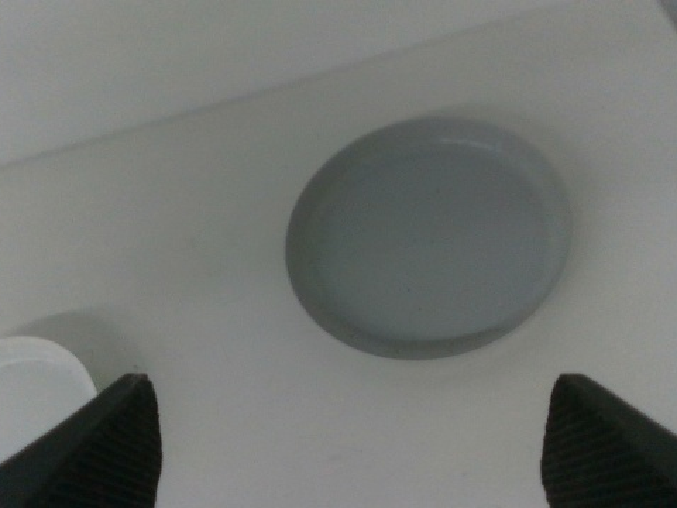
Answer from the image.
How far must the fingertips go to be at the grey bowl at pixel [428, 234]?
roughly 323 millimeters
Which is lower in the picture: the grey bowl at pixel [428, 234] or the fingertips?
the fingertips
